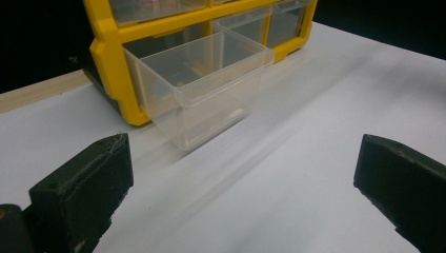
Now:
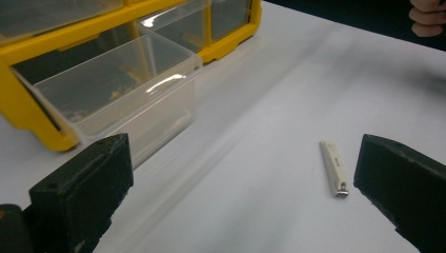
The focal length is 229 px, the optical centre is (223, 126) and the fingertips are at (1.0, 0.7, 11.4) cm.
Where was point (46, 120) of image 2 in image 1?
[133, 95]
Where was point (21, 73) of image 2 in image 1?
[128, 50]
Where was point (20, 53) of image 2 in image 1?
[129, 34]
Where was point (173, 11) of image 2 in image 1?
[242, 15]
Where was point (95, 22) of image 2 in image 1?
[183, 17]
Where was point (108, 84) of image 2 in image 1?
[175, 76]
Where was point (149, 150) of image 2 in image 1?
[210, 134]
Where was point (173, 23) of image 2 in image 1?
[240, 26]
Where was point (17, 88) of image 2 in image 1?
[122, 62]
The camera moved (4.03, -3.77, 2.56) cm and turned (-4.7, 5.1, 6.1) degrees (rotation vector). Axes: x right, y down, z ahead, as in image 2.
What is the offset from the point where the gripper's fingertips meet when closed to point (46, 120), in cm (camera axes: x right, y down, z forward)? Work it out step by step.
In image 1: (133, 95)
Lens distortion: small
Corrected for the turn = (133, 95) rotated by (4.7, -5.1, -6.1) degrees = (103, 85)
Disparity in x = 103 − 46 = 57 px
Pixels from centre = 103 − 223 = -120 px
Depth = (focal length × move right − pixels from centre × move ahead) ÷ disparity = (229 × 4.03 − (-120) × 2.56) ÷ 57 = (922.87 − (-307.2)) ÷ 57 = 1230.07 ÷ 57 = 21.6 cm
Right of the camera = (x − centre x) × depth ÷ focal length = (46 − 223) × 21.6 ÷ 229 = -16.7 cm
Down from the camera = (y − centre y) × depth ÷ focal length = (120 − 126) × 21.6 ÷ 229 = -0.6 cm
From the fingertips = (right, down, depth) − fingertips = (-16.7, -0.6, 21.6) − (1.0, 0.7, 11.4) = (-17.7, -1.3, 10.2) cm
Between the fingers? no
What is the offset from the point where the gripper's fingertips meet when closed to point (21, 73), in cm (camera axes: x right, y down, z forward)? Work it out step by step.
In image 1: (128, 50)
Lens distortion: small
Corrected for the turn = (128, 50) rotated by (4.7, -5.1, -6.1) degrees = (90, 37)
Disparity in x = 90 − 21 = 69 px
Pixels from centre = 90 − 223 = -133 px
Depth = (focal length × move right − pixels from centre × move ahead) ÷ disparity = (229 × 4.03 − (-133) × 2.56) ÷ 69 = (922.87 − (-340.48)) ÷ 69 = 1263.35 ÷ 69 = 18.3 cm
Right of the camera ≈ -16.3 cm
Down from the camera ≈ -4.3 cm
From the fingertips = (right, down, depth) − fingertips = (-16.3, -4.3, 18.3) − (1.0, 0.7, 11.4) = (-17.3, -5.0, 6.9) cm
Between the fingers? no
